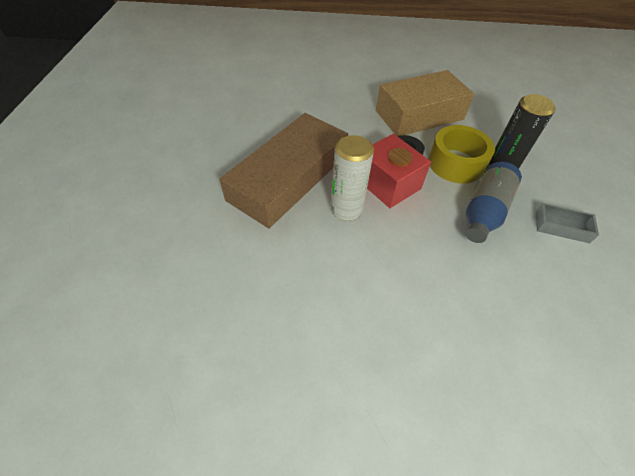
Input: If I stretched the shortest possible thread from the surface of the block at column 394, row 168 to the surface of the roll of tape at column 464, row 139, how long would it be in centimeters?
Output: 4.9 centimetres
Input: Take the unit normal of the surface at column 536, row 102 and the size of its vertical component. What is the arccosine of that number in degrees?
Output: 0°
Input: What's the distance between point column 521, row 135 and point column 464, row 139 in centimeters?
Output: 10.4 centimetres
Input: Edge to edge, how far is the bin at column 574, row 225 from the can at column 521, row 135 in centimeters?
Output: 8.4 centimetres
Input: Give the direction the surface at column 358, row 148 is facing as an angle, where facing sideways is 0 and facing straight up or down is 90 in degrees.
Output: 90°
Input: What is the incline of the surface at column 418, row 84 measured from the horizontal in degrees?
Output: 0°
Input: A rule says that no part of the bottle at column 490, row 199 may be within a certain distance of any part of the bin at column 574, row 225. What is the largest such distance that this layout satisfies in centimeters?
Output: 4.4 centimetres
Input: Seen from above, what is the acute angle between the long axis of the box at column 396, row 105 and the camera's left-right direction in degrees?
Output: 22°
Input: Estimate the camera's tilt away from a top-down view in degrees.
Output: 36°
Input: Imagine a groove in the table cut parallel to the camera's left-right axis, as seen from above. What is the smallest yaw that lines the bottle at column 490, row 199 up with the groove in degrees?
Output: 58°
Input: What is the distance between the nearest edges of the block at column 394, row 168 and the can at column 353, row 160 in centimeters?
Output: 3.3 centimetres
